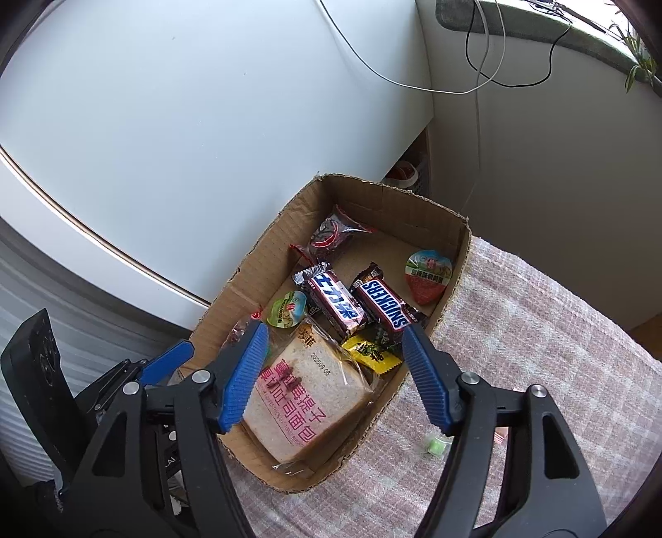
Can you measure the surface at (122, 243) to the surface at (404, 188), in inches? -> 23.6 inches
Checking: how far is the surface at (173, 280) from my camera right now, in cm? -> 24.4 centimeters
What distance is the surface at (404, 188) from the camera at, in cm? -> 61.0 centimeters
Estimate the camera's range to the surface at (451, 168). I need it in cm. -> 61.8 centimeters
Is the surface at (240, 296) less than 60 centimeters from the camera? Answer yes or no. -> yes
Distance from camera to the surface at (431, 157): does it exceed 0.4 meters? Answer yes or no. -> yes
